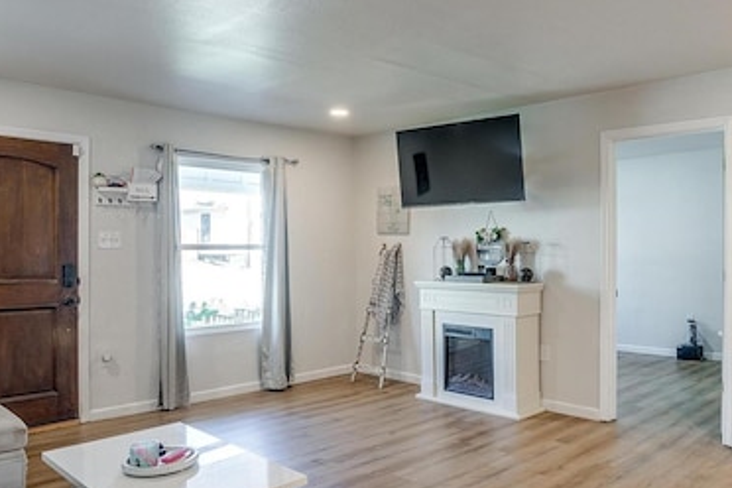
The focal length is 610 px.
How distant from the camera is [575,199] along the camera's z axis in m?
4.56

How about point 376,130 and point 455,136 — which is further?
point 376,130

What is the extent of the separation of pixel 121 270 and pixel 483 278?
113 inches

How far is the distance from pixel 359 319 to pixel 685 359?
3727 millimetres

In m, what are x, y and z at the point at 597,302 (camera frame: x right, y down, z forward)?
(1.76, 0.44, 4.41)

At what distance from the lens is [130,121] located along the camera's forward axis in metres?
5.13

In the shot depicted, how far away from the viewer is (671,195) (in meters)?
6.90

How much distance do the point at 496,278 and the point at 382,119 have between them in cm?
181

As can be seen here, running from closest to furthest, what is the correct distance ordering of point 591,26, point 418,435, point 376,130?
point 591,26 → point 418,435 → point 376,130

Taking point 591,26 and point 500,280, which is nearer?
point 591,26

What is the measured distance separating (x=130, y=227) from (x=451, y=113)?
9.17 ft

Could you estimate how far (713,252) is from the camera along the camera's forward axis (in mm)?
6553

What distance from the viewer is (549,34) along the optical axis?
3222 millimetres

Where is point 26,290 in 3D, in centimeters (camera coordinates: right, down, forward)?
(-235, 33, 465)

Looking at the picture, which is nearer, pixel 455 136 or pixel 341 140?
pixel 455 136

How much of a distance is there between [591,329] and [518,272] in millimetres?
741

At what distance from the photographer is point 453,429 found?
170 inches

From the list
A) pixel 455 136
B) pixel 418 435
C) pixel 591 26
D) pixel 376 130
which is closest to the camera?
pixel 591 26

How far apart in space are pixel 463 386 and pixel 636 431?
1.49 m

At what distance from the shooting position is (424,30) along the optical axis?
10.8 ft

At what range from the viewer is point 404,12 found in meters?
3.04

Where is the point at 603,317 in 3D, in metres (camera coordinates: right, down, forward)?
(1.79, 0.56, 4.37)

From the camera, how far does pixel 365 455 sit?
3.82m
